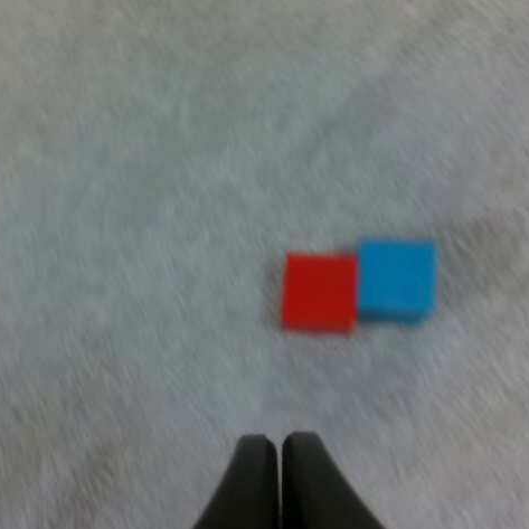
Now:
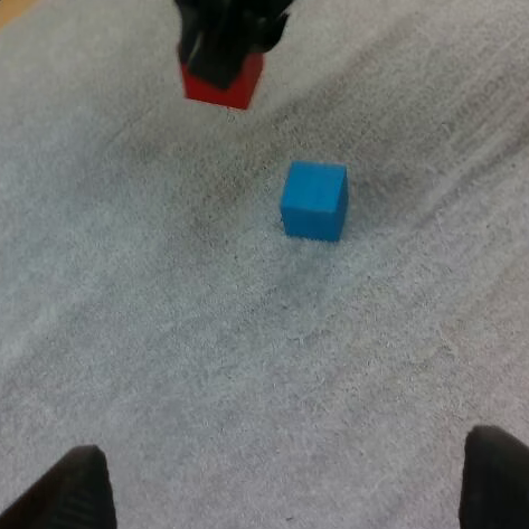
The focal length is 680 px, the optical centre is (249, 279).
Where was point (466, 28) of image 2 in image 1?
out of view
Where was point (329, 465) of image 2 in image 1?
out of view
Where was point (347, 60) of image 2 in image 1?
[383, 52]
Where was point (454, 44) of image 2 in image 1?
[518, 20]
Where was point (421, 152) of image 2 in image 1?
[502, 186]
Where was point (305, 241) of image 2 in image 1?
[378, 325]
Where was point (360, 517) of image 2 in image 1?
out of view
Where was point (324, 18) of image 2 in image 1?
out of view
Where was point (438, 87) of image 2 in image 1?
[509, 88]
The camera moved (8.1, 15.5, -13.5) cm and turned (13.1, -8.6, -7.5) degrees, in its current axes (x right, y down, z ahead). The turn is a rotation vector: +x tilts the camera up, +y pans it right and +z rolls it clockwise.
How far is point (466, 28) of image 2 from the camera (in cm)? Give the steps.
In image 1: out of view, so can't triangulate
Depth ≈ 56.7 cm
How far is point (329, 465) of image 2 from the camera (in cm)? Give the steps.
In image 1: out of view, so can't triangulate
Depth ≈ 41.9 cm
